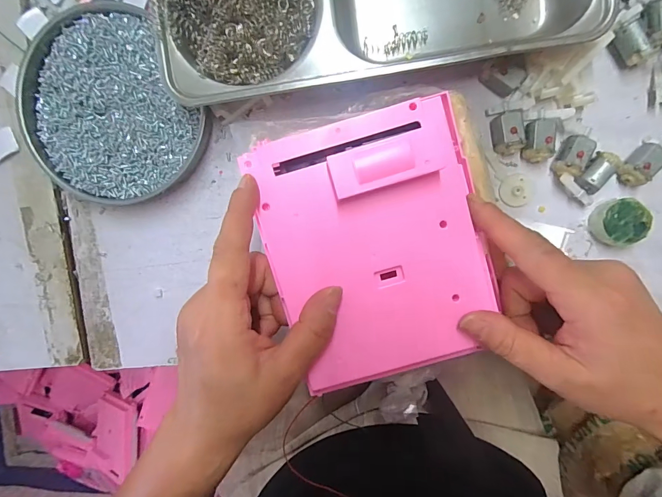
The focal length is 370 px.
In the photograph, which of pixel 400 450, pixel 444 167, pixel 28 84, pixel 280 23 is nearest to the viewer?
pixel 444 167

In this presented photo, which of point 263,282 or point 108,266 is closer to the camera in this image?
point 263,282

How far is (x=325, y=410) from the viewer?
14.45 inches

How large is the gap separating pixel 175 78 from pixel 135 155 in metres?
0.07

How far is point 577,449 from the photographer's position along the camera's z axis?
0.62 meters

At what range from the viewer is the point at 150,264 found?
30.2cm

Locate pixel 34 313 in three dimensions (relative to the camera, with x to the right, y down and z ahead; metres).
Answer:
(-0.243, 0.054, 0.298)

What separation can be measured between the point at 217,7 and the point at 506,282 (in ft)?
0.82

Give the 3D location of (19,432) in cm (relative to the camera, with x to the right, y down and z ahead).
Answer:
(-87.5, 51.7, 101.5)

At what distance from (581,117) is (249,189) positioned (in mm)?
245

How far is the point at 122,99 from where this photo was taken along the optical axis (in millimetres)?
273

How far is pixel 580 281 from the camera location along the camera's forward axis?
0.603 feet

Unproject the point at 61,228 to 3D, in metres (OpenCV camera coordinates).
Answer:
(-0.217, -0.015, 0.295)

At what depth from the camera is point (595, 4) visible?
0.23 metres

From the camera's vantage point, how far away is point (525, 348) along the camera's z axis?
19.9 centimetres

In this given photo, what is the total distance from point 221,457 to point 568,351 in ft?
0.67

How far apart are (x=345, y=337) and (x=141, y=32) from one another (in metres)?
0.25

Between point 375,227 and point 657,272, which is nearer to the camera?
point 375,227

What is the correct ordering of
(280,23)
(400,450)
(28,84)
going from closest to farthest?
(280,23)
(28,84)
(400,450)

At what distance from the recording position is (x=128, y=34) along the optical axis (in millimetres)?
261

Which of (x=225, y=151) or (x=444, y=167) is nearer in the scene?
(x=444, y=167)

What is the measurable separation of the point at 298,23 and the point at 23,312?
0.31m

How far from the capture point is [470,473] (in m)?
0.30
